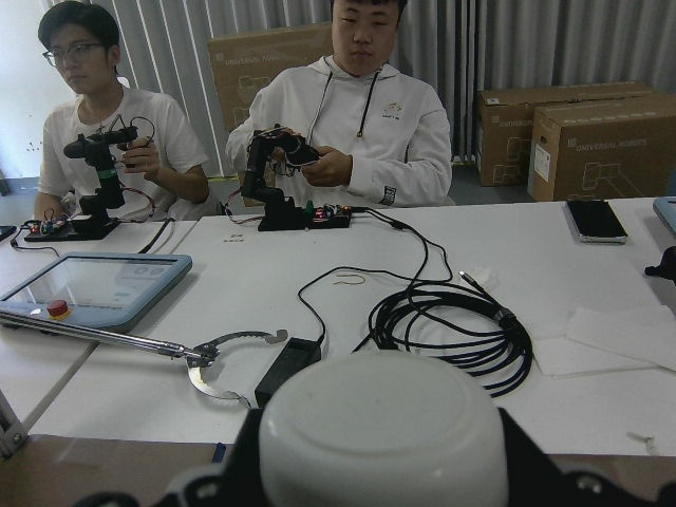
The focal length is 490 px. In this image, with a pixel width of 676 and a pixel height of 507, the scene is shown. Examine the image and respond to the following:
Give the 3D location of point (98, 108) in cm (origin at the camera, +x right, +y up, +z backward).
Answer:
(-69.4, 41.8, -141.0)

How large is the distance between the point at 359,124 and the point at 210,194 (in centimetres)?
53.1

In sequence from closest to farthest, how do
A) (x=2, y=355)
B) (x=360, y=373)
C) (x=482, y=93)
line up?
1. (x=360, y=373)
2. (x=2, y=355)
3. (x=482, y=93)

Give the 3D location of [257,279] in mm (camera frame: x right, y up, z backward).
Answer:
(-149, -46, -880)

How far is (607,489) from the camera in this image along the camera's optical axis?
10.7 centimetres

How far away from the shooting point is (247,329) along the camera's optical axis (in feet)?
2.487

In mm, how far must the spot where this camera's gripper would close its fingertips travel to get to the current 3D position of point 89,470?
424

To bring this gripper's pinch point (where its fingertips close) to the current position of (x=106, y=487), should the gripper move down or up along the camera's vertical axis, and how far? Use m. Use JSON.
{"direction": "down", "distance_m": 0.158}

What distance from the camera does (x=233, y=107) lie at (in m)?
2.701

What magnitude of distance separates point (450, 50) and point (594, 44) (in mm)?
825

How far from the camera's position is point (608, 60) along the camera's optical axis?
2860 millimetres

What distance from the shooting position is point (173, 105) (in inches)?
58.53

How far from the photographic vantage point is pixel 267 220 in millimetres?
1062

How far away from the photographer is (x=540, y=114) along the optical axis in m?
2.474

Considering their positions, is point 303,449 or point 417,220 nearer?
point 303,449

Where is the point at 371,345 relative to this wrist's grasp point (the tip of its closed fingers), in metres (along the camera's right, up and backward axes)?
(0.032, -0.073, -0.537)

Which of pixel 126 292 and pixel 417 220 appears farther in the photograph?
pixel 417 220

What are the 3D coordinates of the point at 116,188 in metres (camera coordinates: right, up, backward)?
(-0.496, 0.144, -1.090)

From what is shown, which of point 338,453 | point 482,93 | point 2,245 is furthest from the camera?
point 482,93

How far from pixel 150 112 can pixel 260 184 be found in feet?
2.010

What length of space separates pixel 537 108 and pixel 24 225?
7.673 ft

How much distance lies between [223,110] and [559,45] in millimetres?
1960

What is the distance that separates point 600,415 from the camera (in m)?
0.554

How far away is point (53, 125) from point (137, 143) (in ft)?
1.538

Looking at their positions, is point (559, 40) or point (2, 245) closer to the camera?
point (2, 245)

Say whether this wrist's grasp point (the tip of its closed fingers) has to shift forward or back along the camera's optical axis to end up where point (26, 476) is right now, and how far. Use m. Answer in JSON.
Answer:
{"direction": "forward", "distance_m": 0.306}

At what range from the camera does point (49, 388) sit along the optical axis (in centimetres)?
68.1
